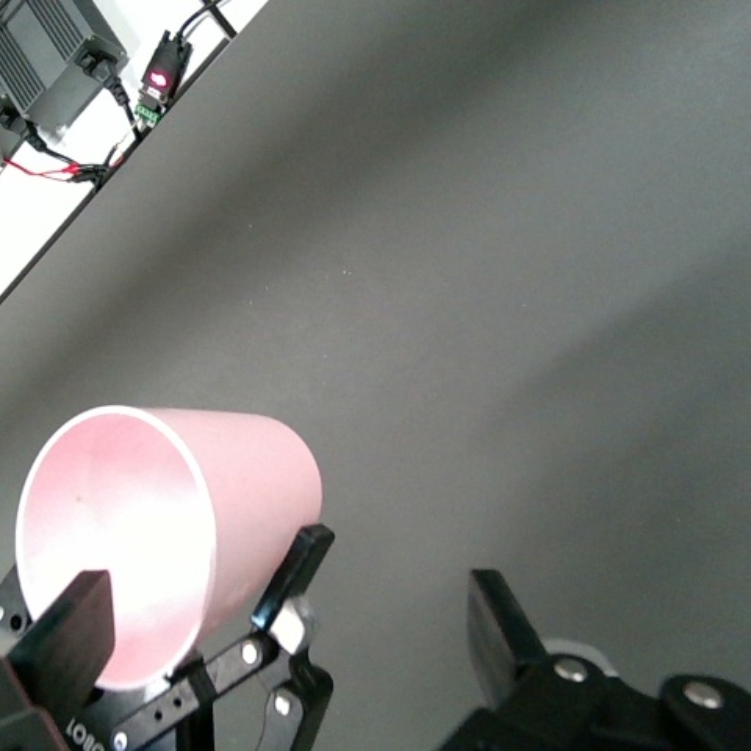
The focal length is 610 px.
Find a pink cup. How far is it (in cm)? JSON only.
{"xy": [183, 501], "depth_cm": 21.7}
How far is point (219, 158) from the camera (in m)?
0.584
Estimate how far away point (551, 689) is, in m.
0.100
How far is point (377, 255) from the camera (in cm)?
54.5
